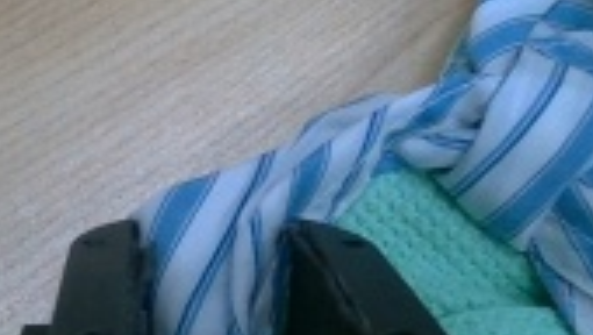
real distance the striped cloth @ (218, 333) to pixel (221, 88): 5.1 centimetres
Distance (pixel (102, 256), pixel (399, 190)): 4.3 centimetres
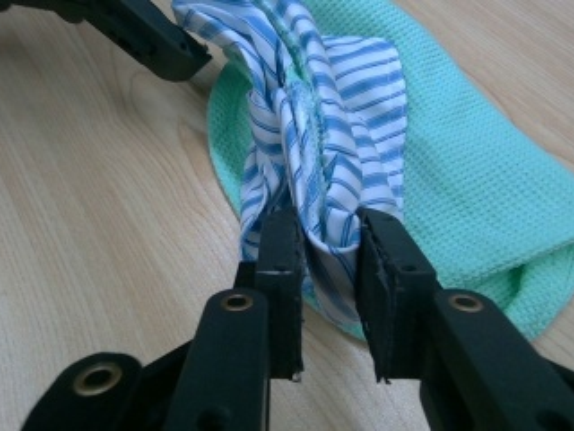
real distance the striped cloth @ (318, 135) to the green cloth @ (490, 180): 7.9 centimetres
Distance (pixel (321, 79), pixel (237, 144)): 5.9 centimetres
